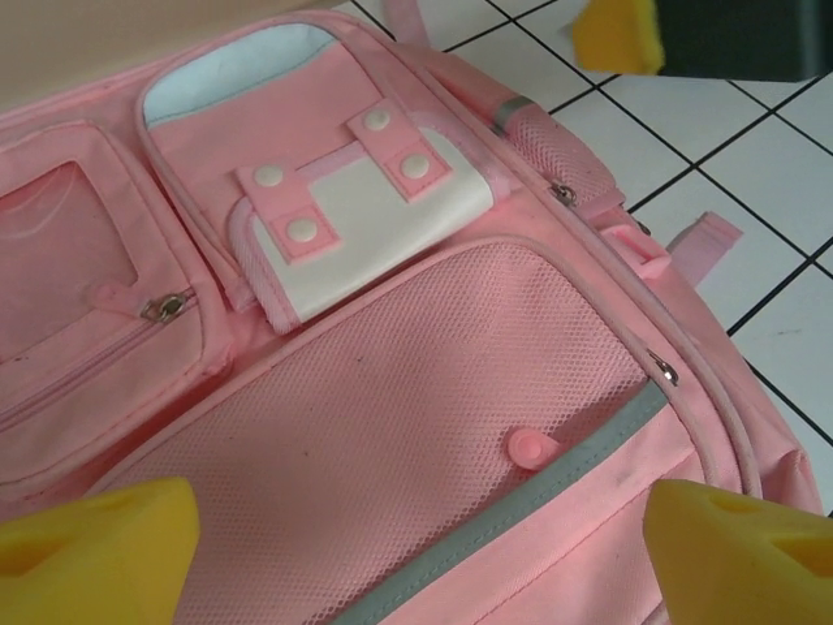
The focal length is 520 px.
To push the pink plastic buckle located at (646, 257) off the farther of the photo's left and right edges, which side of it do I poke, left or right? right
Suppose the gripper grabbed at its current spot and missed the pink plastic buckle; from the camera's view, was the pink plastic buckle to the right or left of the miss? right
